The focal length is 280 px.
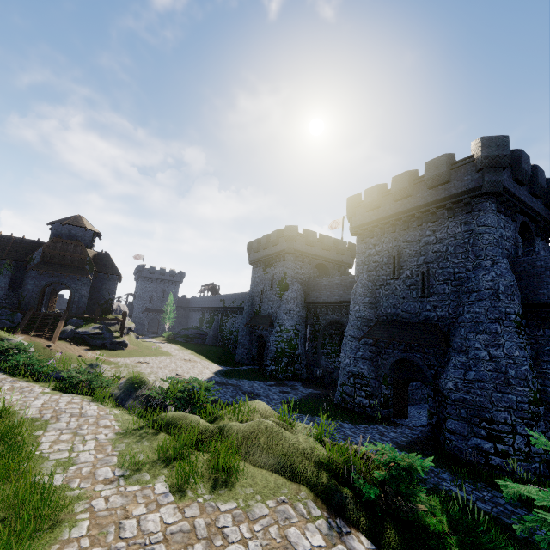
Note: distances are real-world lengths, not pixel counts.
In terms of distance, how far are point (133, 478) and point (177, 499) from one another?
3.71 feet

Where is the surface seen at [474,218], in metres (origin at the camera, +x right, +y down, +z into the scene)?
(11.66, -3.28, 16.05)

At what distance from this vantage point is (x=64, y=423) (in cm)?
755

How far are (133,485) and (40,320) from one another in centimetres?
3350

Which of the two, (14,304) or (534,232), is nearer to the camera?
(534,232)

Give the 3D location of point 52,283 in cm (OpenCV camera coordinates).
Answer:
(-2668, 98, 3303)

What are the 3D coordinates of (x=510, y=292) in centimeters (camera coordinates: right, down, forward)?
(1220, 91, 1427)

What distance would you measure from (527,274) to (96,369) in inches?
907

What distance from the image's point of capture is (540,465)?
12.2 metres

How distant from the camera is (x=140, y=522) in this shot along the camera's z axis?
4.37 m

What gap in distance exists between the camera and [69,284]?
110 ft

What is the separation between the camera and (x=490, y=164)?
1529 centimetres

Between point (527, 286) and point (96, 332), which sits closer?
point (527, 286)

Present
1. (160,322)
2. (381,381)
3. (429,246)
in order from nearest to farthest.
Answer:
(429,246) < (381,381) < (160,322)

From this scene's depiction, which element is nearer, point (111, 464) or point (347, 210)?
point (111, 464)

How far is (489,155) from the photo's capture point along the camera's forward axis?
15219 millimetres

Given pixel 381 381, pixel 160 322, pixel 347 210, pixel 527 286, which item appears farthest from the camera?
pixel 160 322

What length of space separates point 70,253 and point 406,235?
3766 cm

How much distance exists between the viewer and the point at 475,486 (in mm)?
10969

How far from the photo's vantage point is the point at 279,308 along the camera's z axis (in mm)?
31953

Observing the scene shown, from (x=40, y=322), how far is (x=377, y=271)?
34.5 m

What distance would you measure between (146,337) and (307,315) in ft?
132

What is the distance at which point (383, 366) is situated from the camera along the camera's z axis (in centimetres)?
1950
